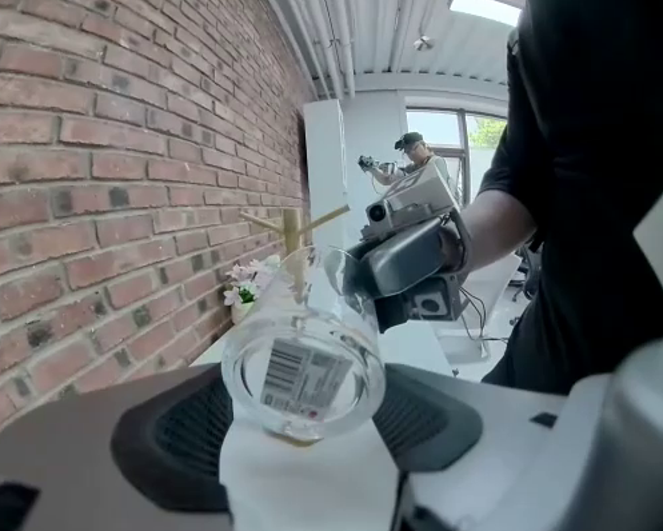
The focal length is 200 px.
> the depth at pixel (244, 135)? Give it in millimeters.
about 651 mm
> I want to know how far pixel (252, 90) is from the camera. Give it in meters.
about 0.672 m
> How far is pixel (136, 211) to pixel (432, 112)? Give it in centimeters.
about 366.9 cm
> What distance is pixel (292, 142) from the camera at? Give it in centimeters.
about 124.3 cm
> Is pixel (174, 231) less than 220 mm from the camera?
no
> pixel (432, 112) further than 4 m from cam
no
